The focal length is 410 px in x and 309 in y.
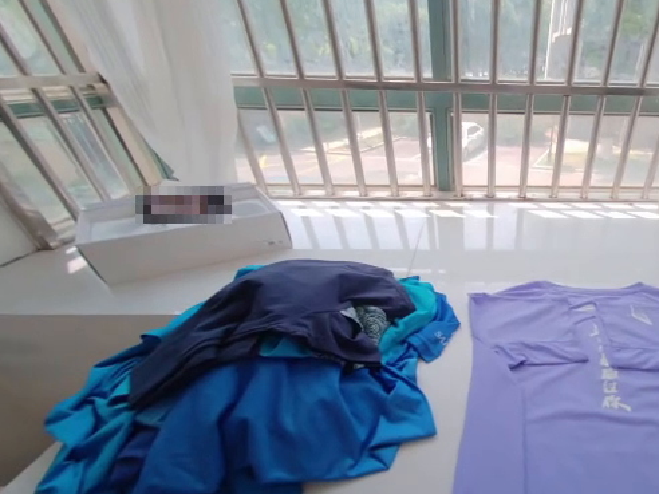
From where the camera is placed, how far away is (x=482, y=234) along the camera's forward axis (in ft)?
4.396

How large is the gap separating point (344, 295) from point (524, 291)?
0.294m

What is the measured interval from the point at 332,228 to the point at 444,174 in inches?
18.38

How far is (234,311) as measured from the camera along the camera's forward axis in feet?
1.768

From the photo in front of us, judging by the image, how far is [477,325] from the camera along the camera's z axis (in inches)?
22.39

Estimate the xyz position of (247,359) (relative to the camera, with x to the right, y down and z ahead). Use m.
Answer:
(-0.072, 0.146, 0.464)

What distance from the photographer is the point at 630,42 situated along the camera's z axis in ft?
2.832

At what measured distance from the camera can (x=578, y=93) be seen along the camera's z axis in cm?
98.1

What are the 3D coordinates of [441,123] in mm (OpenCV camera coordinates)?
(311, -480, 1204)

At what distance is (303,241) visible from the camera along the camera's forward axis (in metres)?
1.669

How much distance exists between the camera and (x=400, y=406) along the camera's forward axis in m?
0.456

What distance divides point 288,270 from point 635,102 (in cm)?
110.3

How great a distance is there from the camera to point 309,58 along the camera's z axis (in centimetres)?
117.4

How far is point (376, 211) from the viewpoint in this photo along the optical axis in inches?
55.96

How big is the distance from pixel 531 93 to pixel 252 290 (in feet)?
3.271

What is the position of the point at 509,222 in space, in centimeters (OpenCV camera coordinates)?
(56.2, -11.0, 127.3)
